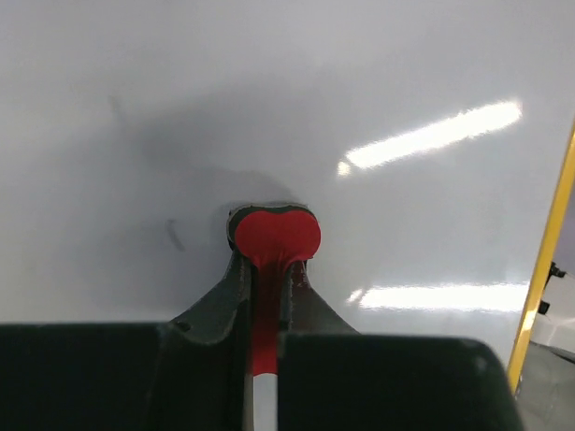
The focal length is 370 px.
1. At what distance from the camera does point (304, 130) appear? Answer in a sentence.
It's roughly 16 cm from the lens.
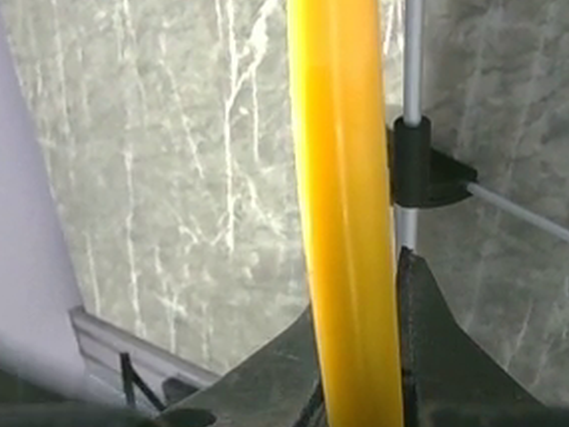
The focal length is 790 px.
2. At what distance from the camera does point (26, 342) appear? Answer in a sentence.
It's roughly 83 cm from the lens.
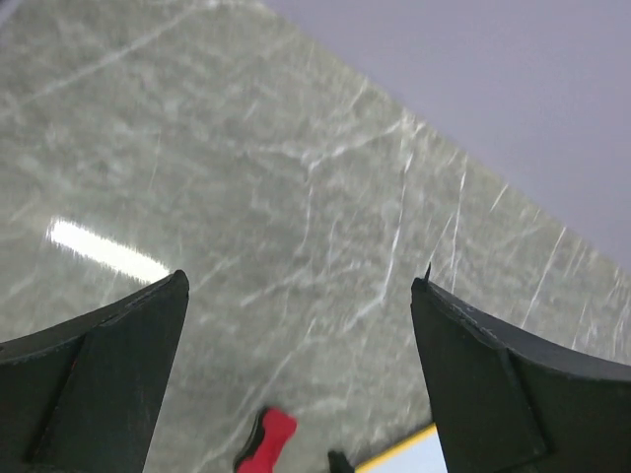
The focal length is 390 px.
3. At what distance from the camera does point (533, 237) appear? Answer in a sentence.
It's roughly 62 cm from the lens.
